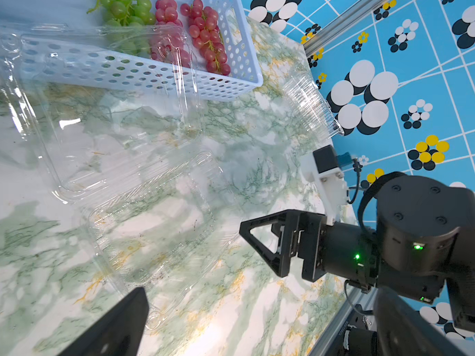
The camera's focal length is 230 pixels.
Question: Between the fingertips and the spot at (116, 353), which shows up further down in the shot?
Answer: The spot at (116, 353).

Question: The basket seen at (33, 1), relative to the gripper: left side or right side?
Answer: Left.

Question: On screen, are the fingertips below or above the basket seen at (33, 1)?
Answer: Below.

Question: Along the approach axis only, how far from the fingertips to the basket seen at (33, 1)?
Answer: Approximately 25.4 centimetres.

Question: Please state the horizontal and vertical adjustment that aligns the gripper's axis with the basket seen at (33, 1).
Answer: Left 25.6 centimetres, up 12.7 centimetres.

